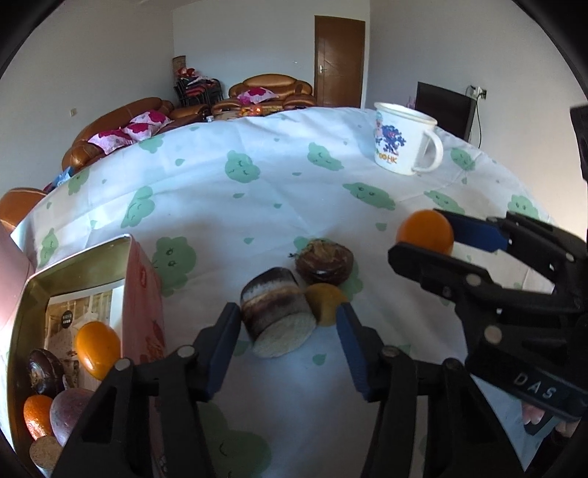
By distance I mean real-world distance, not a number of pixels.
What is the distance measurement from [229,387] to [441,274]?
0.124m

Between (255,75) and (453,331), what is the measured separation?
168.45 inches

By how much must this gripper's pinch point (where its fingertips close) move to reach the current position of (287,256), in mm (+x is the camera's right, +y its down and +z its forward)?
(0, -31, 49)

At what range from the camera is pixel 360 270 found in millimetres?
168

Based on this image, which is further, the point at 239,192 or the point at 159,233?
the point at 239,192

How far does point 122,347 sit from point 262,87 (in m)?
3.815

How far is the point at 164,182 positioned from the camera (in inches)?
10.03

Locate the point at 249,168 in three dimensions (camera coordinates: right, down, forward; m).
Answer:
(-0.052, -0.113, 0.288)

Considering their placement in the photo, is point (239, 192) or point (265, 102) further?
point (265, 102)

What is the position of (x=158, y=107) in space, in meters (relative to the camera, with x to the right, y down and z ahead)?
(-1.883, -2.100, 2.360)

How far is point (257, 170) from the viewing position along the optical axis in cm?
28.6

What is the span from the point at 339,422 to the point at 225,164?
30.6 centimetres

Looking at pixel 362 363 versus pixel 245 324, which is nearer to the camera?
pixel 362 363

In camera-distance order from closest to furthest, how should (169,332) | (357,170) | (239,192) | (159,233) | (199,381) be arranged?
(199,381)
(169,332)
(159,233)
(239,192)
(357,170)

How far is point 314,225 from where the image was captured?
205mm

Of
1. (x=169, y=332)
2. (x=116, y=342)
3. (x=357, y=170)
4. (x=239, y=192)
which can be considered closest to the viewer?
(x=116, y=342)

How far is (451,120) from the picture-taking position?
3.227 ft

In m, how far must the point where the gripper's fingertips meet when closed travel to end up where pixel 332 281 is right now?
0.036

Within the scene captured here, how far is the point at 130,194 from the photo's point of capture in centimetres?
23.8

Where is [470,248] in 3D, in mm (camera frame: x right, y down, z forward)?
(197, -4, 183)

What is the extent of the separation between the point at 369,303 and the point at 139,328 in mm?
148

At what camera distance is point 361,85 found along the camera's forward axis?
3076mm

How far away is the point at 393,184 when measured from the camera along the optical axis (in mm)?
268

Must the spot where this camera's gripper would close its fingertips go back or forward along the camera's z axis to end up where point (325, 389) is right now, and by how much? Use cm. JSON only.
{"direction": "back", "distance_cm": 2.2}

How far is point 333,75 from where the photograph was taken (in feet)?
9.837

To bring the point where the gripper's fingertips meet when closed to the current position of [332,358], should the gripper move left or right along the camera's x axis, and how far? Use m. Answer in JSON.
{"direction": "right", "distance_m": 0.027}

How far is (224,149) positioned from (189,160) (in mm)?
51
